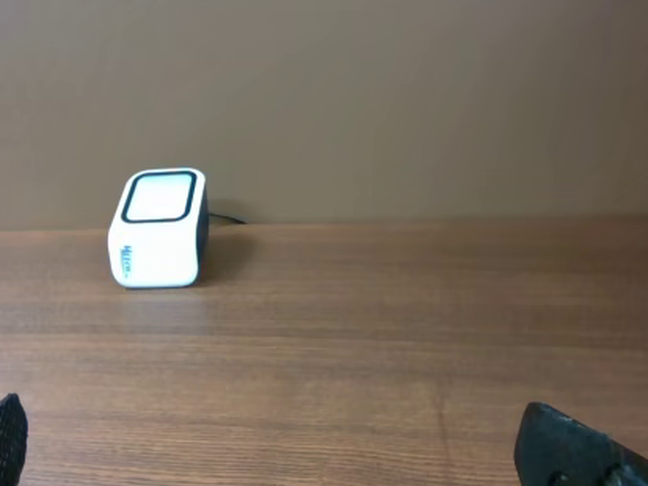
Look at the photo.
The separation between the fingertips and the white barcode scanner measures 42.2cm.
